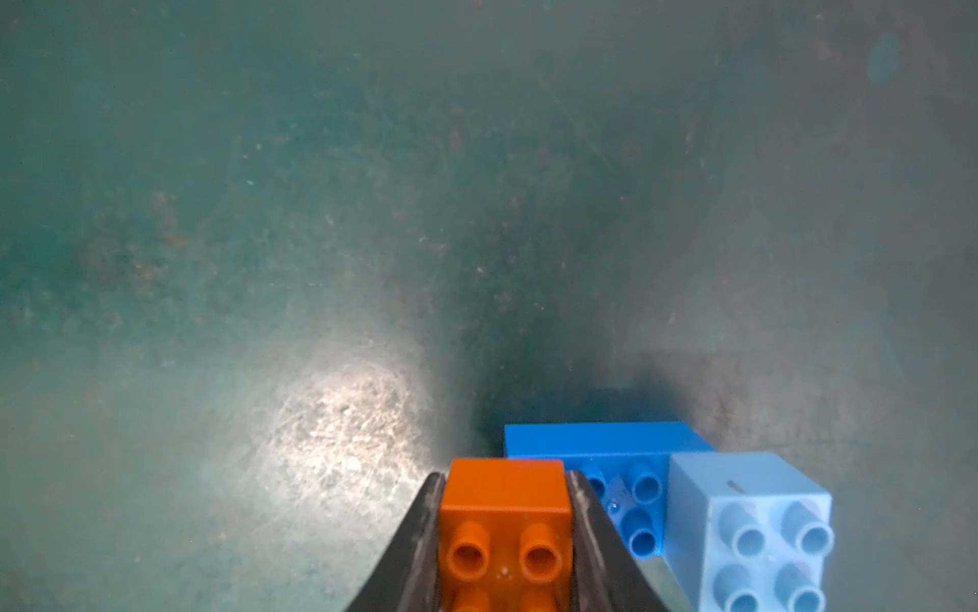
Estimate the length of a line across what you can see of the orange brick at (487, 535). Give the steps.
Physical span ≈ 2.8 cm
Edges: (439, 535), (571, 535)
Apparent span = 571 − 439 = 132 px
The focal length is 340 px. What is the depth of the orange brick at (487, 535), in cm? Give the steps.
Distance from the camera = focal length × physical span ÷ apparent span = 340 × 2.8 ÷ 132 = 7.2 cm
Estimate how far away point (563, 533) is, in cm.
7.2
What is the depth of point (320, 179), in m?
0.107
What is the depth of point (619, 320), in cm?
11.7
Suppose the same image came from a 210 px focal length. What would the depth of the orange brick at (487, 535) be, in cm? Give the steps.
Distance from the camera = focal length × physical span ÷ apparent span = 210 × 2.8 ÷ 132 = 4.5 cm
